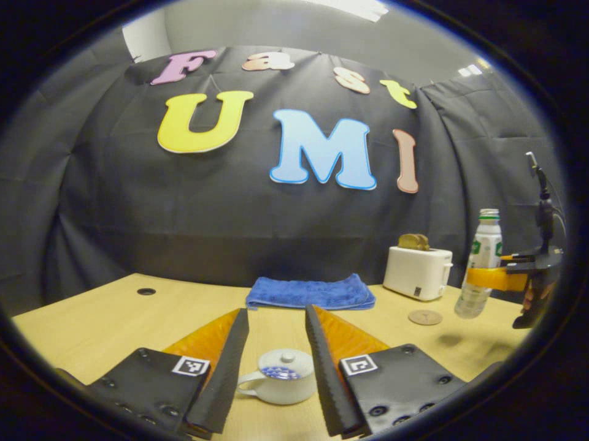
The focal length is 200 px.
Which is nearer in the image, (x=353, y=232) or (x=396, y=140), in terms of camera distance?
(x=353, y=232)

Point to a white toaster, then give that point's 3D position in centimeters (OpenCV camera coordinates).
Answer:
[418,272], at (37.7, 17.1, 48.3)

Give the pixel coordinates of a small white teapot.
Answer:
[277, 382]

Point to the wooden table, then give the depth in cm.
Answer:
(124, 318), 24.8 cm

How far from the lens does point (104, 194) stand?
0.458 metres

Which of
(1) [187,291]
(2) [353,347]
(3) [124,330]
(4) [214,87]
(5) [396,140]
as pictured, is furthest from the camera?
(5) [396,140]

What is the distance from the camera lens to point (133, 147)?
0.492 m

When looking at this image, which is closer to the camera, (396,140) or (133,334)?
(133,334)

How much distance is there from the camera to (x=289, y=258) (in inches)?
23.80

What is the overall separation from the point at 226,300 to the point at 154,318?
0.713 feet

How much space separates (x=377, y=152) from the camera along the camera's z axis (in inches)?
26.72

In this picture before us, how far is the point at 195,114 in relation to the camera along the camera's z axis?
55.5 cm

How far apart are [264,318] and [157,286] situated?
37.7 cm

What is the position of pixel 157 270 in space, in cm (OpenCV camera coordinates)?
(-48.0, 20.1, 54.8)

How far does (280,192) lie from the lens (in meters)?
0.599

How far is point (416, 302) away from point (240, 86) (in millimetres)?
1078

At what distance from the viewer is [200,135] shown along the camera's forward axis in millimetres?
554

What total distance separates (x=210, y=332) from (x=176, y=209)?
1.829 feet

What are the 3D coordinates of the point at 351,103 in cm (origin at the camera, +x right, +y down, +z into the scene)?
(26.2, -57.0, 68.3)

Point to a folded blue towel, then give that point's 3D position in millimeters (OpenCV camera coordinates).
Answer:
(310,293), at (49, 229, 507)

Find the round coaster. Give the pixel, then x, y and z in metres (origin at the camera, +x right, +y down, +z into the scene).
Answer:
(424, 317), at (0.339, 0.268, 0.353)

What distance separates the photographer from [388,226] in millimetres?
668
